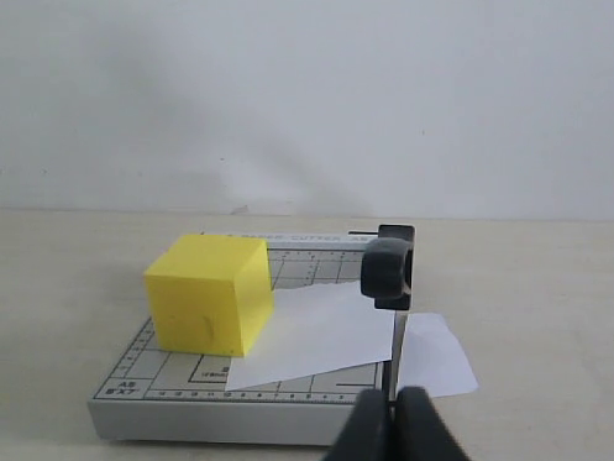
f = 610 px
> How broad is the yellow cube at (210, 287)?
8.5 centimetres
